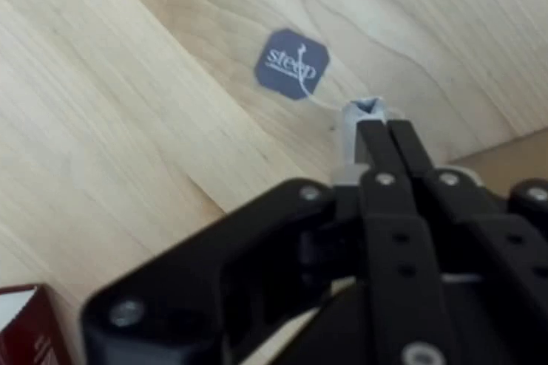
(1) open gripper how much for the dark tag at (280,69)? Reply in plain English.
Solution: Something like 2.8 cm.
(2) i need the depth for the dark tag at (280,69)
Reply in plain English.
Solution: I'd estimate 23.5 cm.
